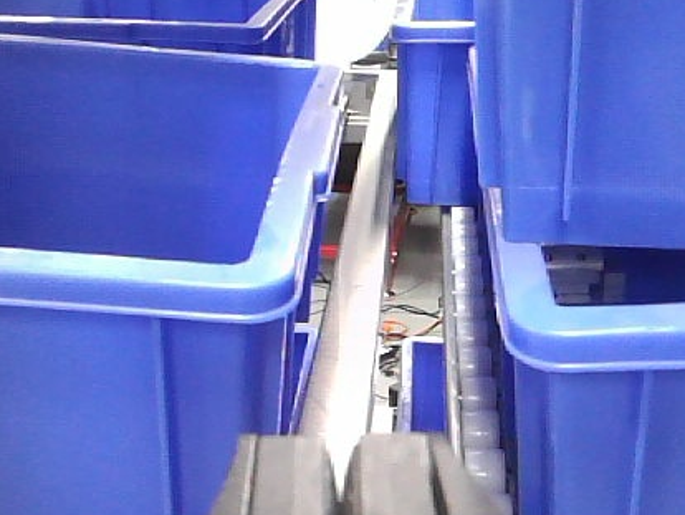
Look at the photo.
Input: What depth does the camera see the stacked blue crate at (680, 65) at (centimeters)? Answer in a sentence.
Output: Relative to the camera, the stacked blue crate at (680, 65) sits at a depth of 29.6 centimeters.
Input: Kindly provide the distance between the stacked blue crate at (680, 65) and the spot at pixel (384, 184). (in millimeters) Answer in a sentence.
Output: The estimated distance from the spot at pixel (384, 184) to the stacked blue crate at (680, 65) is 513 millimeters.
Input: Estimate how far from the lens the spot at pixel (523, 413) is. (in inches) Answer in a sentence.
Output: The distance from the camera to the spot at pixel (523, 413) is 13.1 inches.
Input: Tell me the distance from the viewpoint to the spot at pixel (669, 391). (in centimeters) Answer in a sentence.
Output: The distance between the lens and the spot at pixel (669, 391) is 29.0 centimeters.
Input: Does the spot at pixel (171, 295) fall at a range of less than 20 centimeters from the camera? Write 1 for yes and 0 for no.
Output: 0
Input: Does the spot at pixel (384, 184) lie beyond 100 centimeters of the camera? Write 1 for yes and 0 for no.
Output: 0
